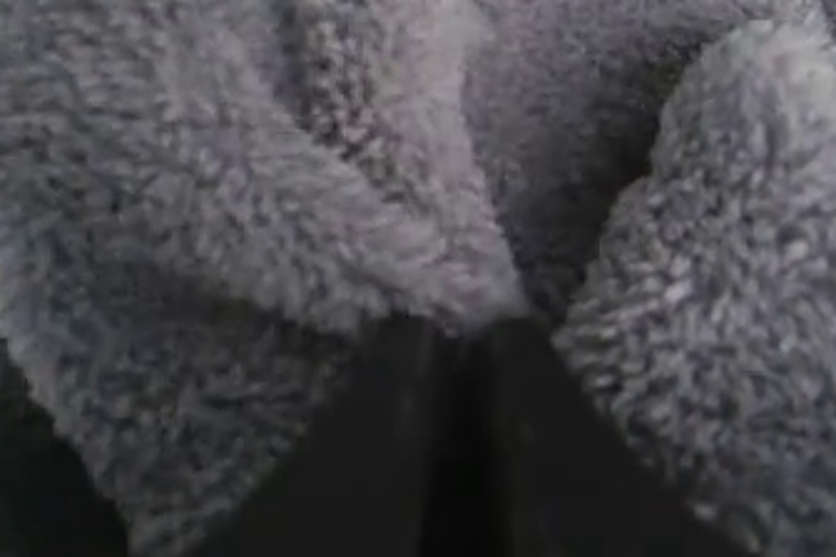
### Which lateral direction should the end effector move to get clear of the towel at <299, 6>?
Right

### Does a forward translation of 0.039 meters leave the gripper's fingertips short of the point level with the towel at <299, 6>?
Nope

